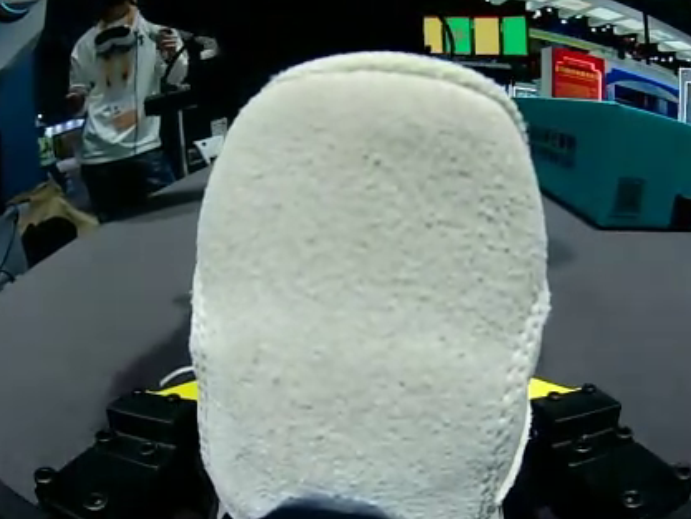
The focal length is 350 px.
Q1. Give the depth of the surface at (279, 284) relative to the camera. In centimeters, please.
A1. Roughly 5.4 cm.

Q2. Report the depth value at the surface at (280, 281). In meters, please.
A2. I'd say 0.054 m.

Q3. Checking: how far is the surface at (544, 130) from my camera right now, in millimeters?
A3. I'd estimate 428 mm.

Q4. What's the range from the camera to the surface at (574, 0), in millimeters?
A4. It's about 4555 mm away.

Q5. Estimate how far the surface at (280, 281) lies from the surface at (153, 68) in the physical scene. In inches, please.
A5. Straight line: 58.9 in.

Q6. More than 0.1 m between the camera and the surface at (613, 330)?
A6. Yes.

